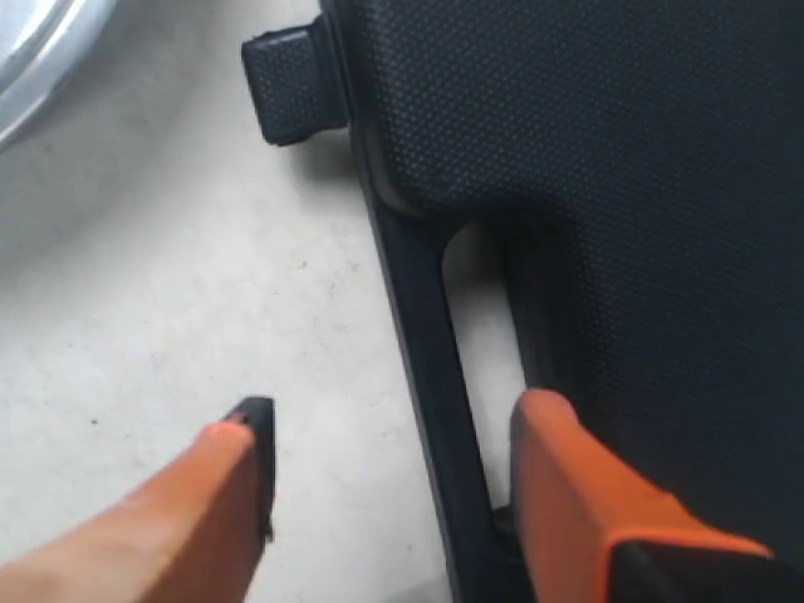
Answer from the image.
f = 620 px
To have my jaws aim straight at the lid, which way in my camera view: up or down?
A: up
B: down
A
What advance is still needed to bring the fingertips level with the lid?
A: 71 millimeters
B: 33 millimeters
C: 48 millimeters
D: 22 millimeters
C
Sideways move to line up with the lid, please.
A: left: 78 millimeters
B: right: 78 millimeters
A
